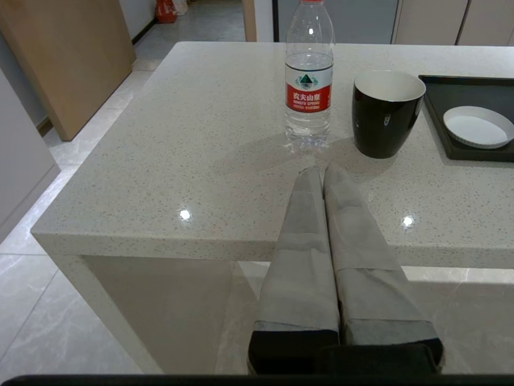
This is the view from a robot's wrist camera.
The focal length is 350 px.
Counting the bottle at x=309, y=58 and the mug, how many lie further left in the image than the mug: one or none?
Options: one | none
one
If a person described the bottle at x=309, y=58 as being to the left of the mug here, did they make an error?
Options: no | yes
no
